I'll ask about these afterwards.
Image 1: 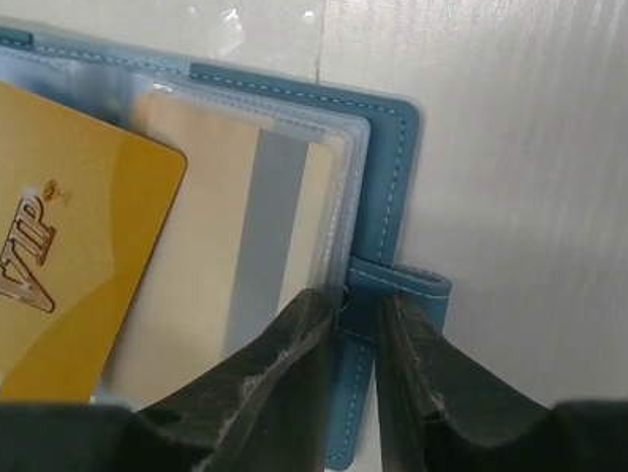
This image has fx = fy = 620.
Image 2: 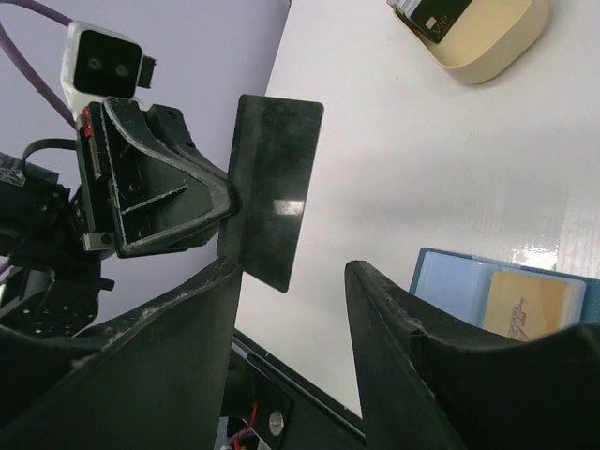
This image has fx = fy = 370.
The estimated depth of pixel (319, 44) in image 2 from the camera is 65.4 cm.
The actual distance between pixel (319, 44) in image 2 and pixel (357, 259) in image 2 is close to 41.8 cm.
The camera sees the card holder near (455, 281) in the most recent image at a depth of 33.7 cm.
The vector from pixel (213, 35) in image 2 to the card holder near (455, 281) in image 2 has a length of 69.7 cm.
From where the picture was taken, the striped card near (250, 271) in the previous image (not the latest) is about 15.7 cm away.
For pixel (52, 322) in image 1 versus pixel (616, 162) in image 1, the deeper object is pixel (52, 322) in image 1.
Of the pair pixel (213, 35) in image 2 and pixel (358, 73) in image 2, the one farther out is pixel (213, 35) in image 2.
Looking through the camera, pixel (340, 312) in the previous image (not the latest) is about 15.8 cm away.
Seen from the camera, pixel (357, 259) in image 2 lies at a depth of 45.0 cm.
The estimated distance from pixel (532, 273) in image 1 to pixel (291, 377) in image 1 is 8.2 cm.
